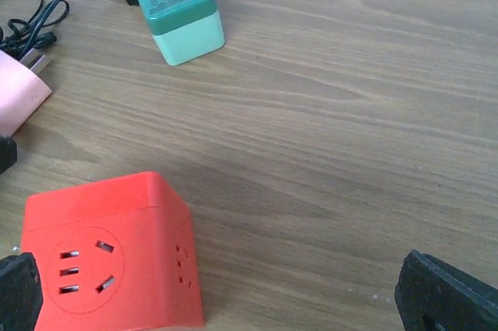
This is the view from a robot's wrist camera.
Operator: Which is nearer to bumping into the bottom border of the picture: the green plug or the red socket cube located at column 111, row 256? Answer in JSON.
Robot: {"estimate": "the red socket cube"}
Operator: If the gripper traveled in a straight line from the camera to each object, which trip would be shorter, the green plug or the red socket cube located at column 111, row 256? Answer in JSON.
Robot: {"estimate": "the red socket cube"}
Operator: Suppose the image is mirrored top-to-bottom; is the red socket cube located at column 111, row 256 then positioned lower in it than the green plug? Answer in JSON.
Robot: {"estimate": "no"}
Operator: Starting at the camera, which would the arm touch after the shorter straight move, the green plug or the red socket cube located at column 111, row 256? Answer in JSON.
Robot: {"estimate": "the red socket cube"}
